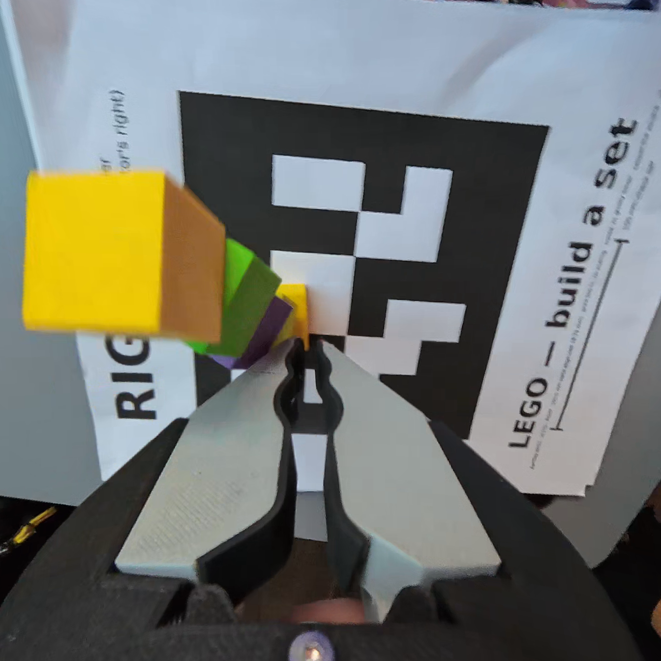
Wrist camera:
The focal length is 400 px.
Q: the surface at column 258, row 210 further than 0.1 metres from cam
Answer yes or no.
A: Yes.
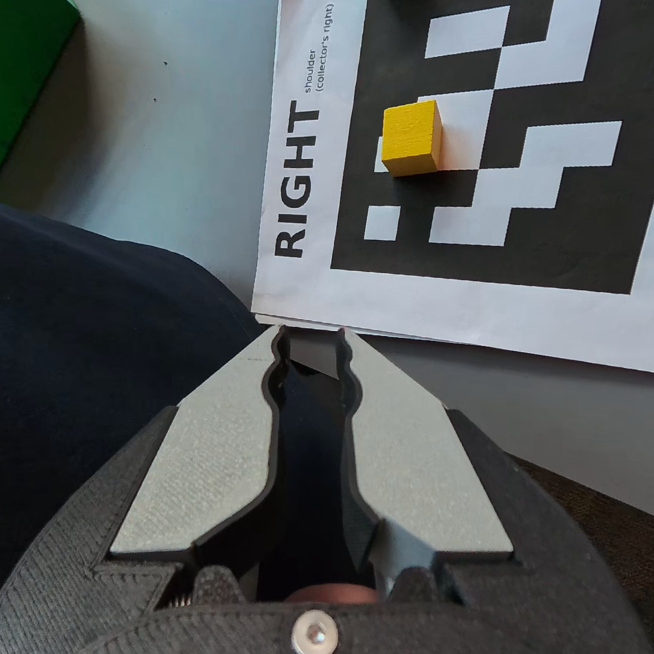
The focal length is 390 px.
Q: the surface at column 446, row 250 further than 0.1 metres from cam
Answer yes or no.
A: Yes.
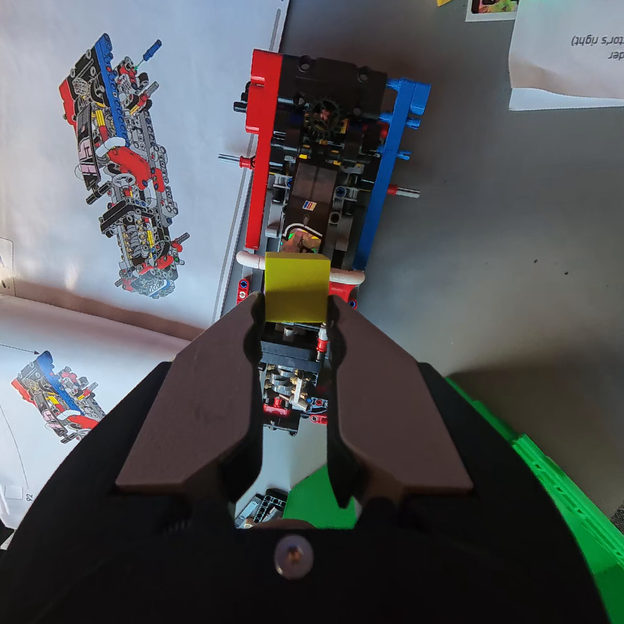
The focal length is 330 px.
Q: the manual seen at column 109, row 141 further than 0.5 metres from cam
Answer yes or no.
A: No.
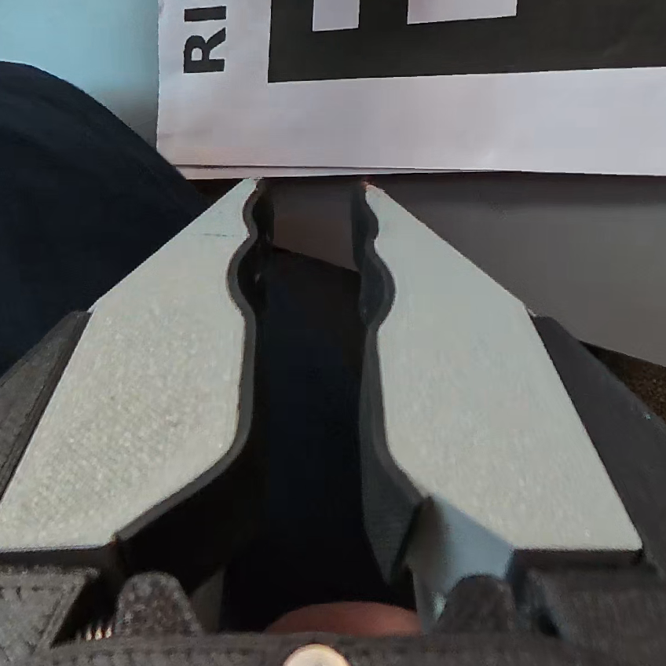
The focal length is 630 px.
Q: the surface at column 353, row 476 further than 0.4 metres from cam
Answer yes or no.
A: No.
